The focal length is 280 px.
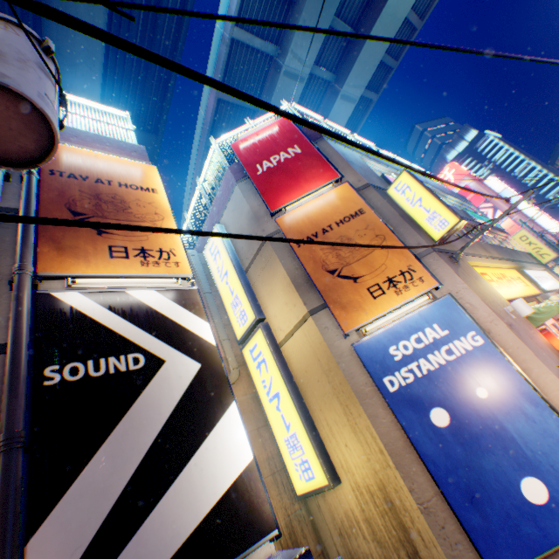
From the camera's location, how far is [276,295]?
865 cm

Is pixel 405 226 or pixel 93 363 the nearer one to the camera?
pixel 93 363

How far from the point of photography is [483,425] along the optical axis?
5445 mm

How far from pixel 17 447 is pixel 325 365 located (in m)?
5.70

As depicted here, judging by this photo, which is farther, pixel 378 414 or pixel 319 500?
pixel 319 500

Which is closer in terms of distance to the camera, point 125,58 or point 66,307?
point 66,307

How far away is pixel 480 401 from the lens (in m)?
5.63

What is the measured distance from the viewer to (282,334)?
8422 mm

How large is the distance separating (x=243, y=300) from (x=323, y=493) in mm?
5859

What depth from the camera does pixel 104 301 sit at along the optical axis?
481 centimetres

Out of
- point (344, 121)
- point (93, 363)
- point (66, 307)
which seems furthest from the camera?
point (344, 121)

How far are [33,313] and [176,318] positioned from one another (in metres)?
2.07

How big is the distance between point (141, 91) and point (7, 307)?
67.0 feet

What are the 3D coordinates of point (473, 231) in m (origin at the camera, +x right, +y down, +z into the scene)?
(10.71, -2.62, 15.40)

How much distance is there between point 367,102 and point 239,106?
12.4 m

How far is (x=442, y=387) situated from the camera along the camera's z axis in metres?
5.89

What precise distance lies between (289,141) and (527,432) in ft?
34.9

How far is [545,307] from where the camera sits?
7227 mm

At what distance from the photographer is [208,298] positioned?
1075 centimetres

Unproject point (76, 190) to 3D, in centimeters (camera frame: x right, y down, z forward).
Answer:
(-450, -197, 620)

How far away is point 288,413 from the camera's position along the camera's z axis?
775 cm

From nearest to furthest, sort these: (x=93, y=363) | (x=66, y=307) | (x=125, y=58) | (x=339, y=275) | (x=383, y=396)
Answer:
(x=93, y=363)
(x=66, y=307)
(x=383, y=396)
(x=339, y=275)
(x=125, y=58)

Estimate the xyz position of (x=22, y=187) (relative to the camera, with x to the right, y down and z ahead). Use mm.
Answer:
(-5342, -1914, 5805)
